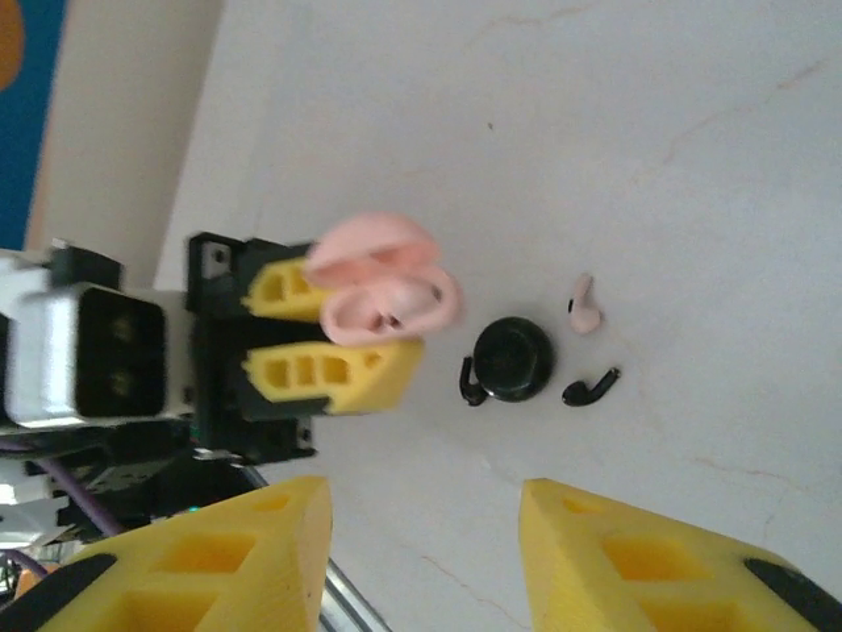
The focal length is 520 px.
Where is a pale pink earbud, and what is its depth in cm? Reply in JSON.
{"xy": [586, 316], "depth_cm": 27.5}
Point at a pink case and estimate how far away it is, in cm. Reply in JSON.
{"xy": [375, 257], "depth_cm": 16.6}
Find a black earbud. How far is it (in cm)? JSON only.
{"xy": [576, 395], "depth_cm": 27.3}
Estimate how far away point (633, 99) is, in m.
0.275
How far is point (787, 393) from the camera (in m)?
0.223
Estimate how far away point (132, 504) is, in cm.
44.8
